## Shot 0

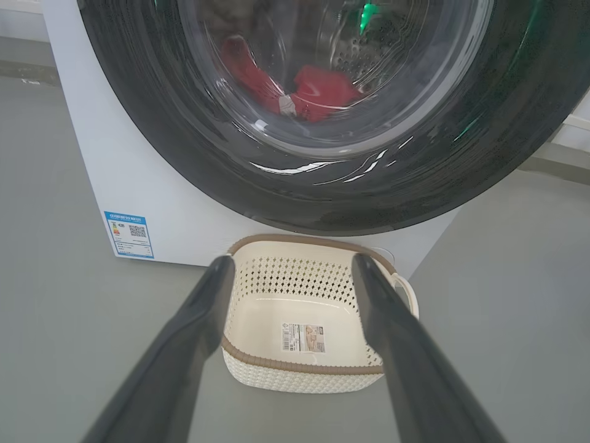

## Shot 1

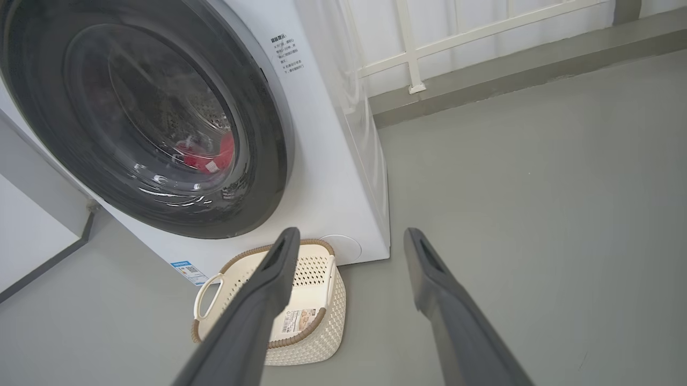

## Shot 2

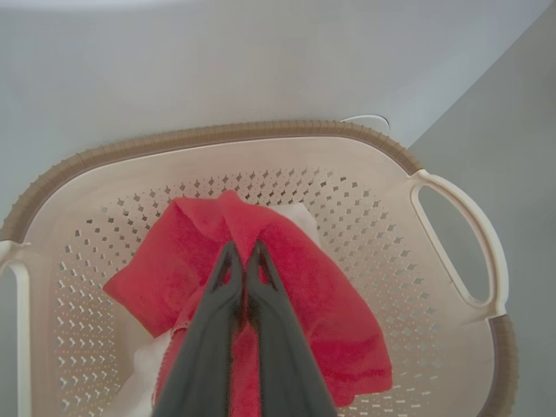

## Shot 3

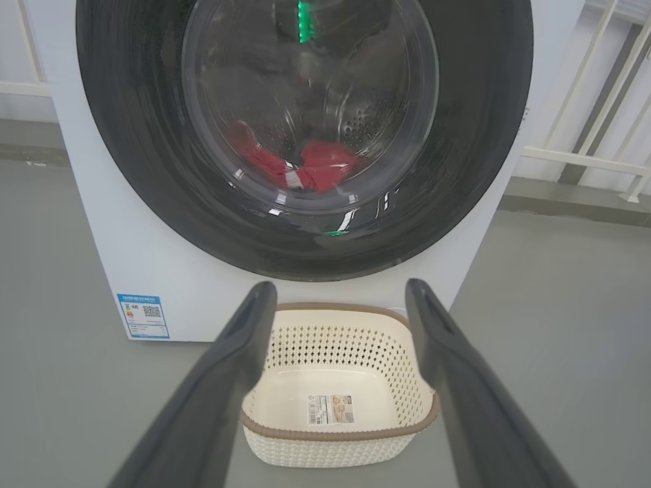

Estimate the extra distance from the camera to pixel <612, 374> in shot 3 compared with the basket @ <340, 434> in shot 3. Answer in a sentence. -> Pixel <612, 374> in shot 3 is farther from the camera than the basket @ <340, 434> in shot 3 by 0.309 metres.
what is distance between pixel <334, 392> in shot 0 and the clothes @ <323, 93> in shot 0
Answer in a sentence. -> The vector from pixel <334, 392> in shot 0 to the clothes @ <323, 93> in shot 0 has a length of 0.457 metres.
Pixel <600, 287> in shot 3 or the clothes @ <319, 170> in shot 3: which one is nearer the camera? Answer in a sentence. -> Weighing pixel <600, 287> in shot 3 against the clothes @ <319, 170> in shot 3 for camera distance, the nearer is the clothes @ <319, 170> in shot 3.
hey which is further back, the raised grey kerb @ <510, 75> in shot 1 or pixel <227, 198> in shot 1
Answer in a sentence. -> Between the raised grey kerb @ <510, 75> in shot 1 and pixel <227, 198> in shot 1, the object deeper in the scene is the raised grey kerb @ <510, 75> in shot 1.
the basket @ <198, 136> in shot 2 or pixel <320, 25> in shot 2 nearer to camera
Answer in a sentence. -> Of pixel <320, 25> in shot 2 and the basket @ <198, 136> in shot 2, the one nearer the lens is pixel <320, 25> in shot 2.
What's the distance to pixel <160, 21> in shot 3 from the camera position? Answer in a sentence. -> Seen from the camera, pixel <160, 21> in shot 3 lies at a depth of 0.341 metres.
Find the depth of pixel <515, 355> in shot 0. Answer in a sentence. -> From where the picture was taken, pixel <515, 355> in shot 0 is about 0.597 metres away.
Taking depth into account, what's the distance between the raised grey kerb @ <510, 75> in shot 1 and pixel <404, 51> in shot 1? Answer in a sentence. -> The real-world distance between the raised grey kerb @ <510, 75> in shot 1 and pixel <404, 51> in shot 1 is approximately 0.448 metres.
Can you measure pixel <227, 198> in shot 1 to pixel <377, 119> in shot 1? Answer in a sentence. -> Going straight from pixel <227, 198> in shot 1 to pixel <377, 119> in shot 1 covers 0.910 metres.
